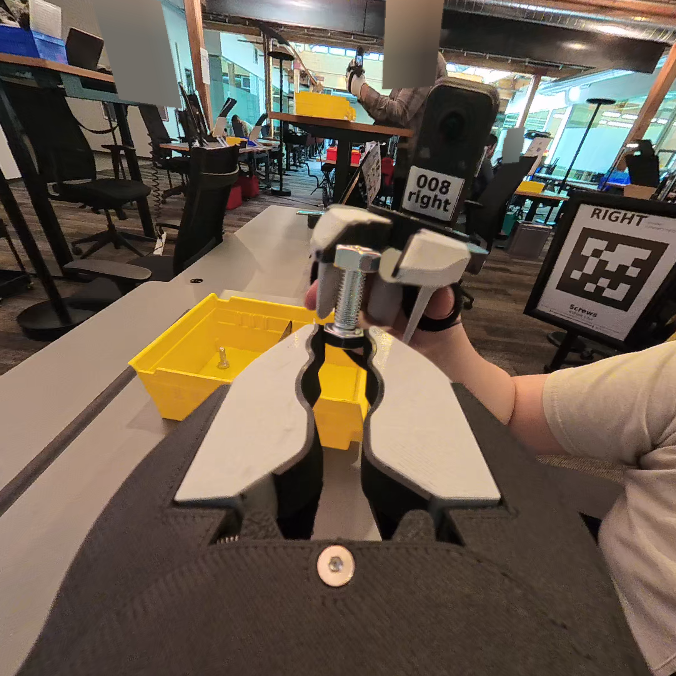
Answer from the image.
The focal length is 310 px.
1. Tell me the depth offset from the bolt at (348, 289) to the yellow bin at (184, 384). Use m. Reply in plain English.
The distance from the camera to the yellow bin at (184, 384) exceeds that to the bolt at (348, 289) by 0.262 m.
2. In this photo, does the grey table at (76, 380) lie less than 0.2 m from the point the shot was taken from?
No.
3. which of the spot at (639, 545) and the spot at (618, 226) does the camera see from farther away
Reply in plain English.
Ranking the spot at (639, 545) and the spot at (618, 226) by depth, the farther comes out as the spot at (618, 226).
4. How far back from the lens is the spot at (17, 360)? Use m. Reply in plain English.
In this image, the depth of the spot at (17, 360) is roughly 1.528 m.
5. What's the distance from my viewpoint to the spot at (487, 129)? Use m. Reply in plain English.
The camera sees the spot at (487, 129) at a depth of 0.193 m.
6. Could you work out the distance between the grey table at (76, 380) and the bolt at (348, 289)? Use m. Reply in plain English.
Taking depth into account, the grey table at (76, 380) and the bolt at (348, 289) are 0.551 m apart.
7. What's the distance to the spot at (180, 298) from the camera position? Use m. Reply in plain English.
From where the picture was taken, the spot at (180, 298) is about 0.742 m away.
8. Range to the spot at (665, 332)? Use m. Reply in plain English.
The range from the camera to the spot at (665, 332) is 1.406 m.
